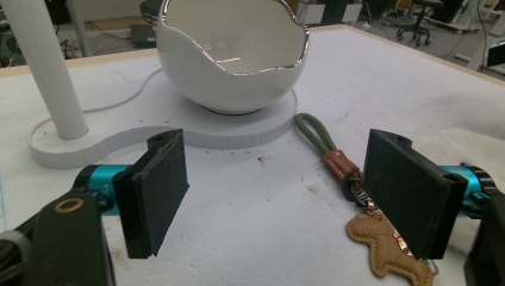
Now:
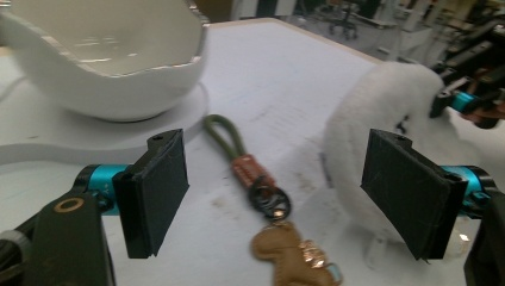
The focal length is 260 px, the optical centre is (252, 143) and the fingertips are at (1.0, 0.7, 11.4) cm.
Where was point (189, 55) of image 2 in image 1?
[295, 58]
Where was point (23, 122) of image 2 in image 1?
[159, 108]
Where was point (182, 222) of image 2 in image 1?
[285, 201]
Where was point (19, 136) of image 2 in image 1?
[158, 120]
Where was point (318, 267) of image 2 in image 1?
[411, 256]
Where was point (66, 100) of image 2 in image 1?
[191, 92]
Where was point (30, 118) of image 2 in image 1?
[162, 106]
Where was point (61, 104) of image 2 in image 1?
[185, 95]
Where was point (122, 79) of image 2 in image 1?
[243, 77]
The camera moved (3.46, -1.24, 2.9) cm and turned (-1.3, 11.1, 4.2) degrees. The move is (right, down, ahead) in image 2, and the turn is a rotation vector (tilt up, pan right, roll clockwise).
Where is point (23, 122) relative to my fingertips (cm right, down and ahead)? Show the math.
Match in image 1: (159, 108)
Lens distortion: small
With the camera's turn undone = (159, 108) rotated by (1.3, -11.1, -4.2) degrees = (94, 108)
Shift in x = 94 - 23 = 71 px
Pixels from centre = 94 - 252 = -158 px
Depth = (focal length * move right - pixels from centre * move ahead) / shift = (260 * 3.46 - (-158) * 2.9) / 71 = (899.6 - (-458.2)) / 71 = 1357.8 / 71 = 19.1 cm
Right of the camera ≈ -17.1 cm
Down from the camera ≈ -1.6 cm
From the fingertips = (right, down, depth) - fingertips = (-17.1, -1.6, 19.1) - (1.0, 0.7, 11.4) = (-18.1, -2.3, 7.7) cm
Between the fingers? no
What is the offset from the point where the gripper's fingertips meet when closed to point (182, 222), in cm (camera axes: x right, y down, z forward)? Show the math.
Match in image 1: (285, 201)
Lens distortion: small
With the camera's turn undone = (285, 201) rotated by (1.3, -11.1, -4.2) degrees = (238, 194)
Shift in x = 238 - 182 = 56 px
Pixels from centre = 238 - 252 = -14 px
Depth = (focal length * move right - pixels from centre * move ahead) / shift = (260 * 3.46 - (-14) * 2.9) / 56 = (899.6 - (-40.6)) / 56 = 940.2 / 56 = 16.8 cm
Right of the camera = (x - centre x) * depth / focal length = (182 - 252) * 16.8 / 260 = -4.5 cm
Down from the camera = (y - centre y) * depth / focal length = (222 - 143) * 16.8 / 260 = 5.1 cm
From the fingertips = (right, down, depth) - fingertips = (-4.5, 5.1, 16.8) - (1.0, 0.7, 11.4) = (-5.5, 4.4, 5.4) cm
Between the fingers? no
